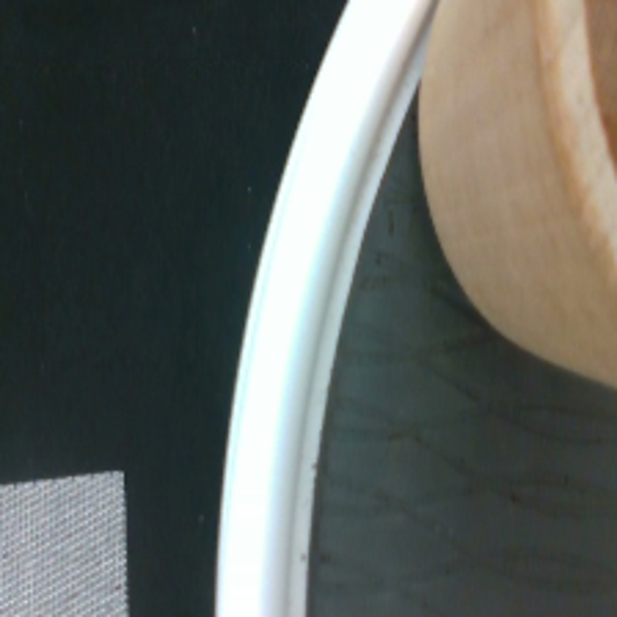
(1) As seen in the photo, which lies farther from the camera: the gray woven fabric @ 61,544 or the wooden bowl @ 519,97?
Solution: The gray woven fabric
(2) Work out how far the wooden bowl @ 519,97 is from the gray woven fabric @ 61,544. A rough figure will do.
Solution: 11 in
